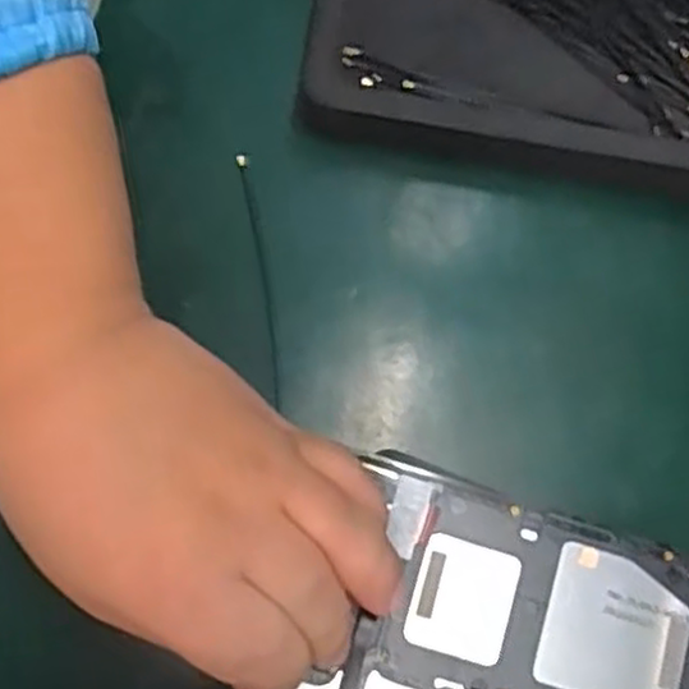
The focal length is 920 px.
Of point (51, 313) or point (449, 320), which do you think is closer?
point (51, 313)

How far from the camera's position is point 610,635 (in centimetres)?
26.5

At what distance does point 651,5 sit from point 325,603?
23.8cm

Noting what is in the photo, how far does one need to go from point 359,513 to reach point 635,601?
0.090 metres

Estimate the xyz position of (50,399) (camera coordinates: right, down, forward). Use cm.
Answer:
(-7.1, 1.4, 22.2)

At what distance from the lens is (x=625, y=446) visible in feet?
0.991

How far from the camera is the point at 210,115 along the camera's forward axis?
1.070 feet

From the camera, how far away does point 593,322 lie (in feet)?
1.018

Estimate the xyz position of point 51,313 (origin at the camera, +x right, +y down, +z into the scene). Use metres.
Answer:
(-0.072, -0.007, 0.226)

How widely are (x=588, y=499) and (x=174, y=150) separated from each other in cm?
18.5

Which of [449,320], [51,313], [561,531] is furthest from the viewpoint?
[449,320]

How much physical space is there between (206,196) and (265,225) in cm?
2.4

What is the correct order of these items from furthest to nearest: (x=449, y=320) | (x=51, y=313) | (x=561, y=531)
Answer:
(x=449, y=320) → (x=561, y=531) → (x=51, y=313)

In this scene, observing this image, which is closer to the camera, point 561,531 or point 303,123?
point 561,531

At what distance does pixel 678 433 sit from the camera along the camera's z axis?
30.4 cm

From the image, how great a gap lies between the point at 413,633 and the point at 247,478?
3.03 inches

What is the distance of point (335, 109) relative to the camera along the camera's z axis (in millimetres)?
312

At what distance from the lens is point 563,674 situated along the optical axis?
0.854ft

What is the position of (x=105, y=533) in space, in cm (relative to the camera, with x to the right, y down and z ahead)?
(-5.5, 4.4, 21.1)

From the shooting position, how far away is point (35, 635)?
0.928ft

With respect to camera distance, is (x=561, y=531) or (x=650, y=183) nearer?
(x=561, y=531)

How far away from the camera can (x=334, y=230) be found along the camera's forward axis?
31.7cm

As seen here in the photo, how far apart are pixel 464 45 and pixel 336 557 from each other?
0.192m
